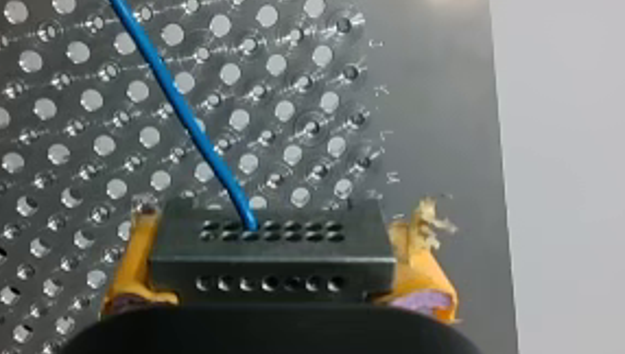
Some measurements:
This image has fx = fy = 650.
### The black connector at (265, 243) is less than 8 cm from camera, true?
no

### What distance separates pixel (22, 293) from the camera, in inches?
Looks like 11.6 in.

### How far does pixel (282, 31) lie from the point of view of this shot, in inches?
It's roughly 11.0 in from the lens.

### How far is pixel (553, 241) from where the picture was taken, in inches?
13.1 in or so.

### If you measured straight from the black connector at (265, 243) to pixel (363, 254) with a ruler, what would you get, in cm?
Around 1.8 cm, point to point.

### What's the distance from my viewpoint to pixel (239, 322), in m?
It's 0.084 m away.

